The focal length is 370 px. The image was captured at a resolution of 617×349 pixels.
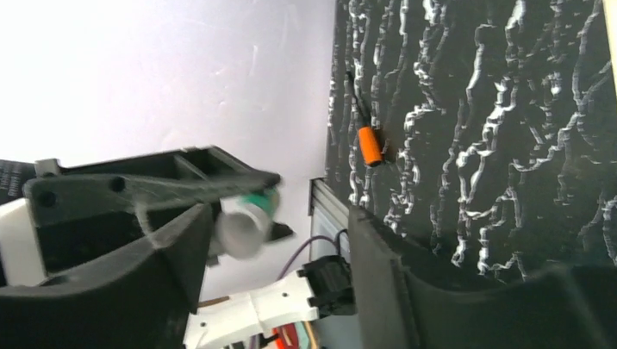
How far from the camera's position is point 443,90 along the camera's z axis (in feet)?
1.509

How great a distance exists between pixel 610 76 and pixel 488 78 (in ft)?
0.378

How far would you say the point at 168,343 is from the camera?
0.311 feet

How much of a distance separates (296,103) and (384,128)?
246mm

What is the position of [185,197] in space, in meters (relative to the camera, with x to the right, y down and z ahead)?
(-0.060, 0.011, 0.182)

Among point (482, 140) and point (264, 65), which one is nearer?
point (482, 140)

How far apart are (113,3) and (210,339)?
1.751 ft

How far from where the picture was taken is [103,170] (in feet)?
0.648

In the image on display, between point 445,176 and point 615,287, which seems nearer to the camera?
point 615,287

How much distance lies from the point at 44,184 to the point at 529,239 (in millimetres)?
407

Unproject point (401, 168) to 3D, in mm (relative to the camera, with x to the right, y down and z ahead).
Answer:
(136, -9, 556)

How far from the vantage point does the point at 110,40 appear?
1.969 ft

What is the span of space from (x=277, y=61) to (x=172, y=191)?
0.584 m

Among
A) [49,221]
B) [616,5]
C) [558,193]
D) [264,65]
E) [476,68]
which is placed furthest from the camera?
[264,65]

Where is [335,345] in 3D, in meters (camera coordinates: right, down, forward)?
(0.062, 0.392, 0.864)

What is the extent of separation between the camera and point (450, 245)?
0.482 metres

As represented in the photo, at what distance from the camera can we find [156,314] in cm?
8.7

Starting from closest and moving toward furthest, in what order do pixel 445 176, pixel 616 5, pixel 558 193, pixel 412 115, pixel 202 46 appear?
pixel 616 5, pixel 558 193, pixel 445 176, pixel 412 115, pixel 202 46

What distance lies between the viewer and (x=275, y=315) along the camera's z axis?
0.519m

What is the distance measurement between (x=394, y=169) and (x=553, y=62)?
0.893 feet

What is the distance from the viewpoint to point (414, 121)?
1.693 ft

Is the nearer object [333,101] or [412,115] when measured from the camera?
[412,115]

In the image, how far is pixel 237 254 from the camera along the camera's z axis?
0.148 meters
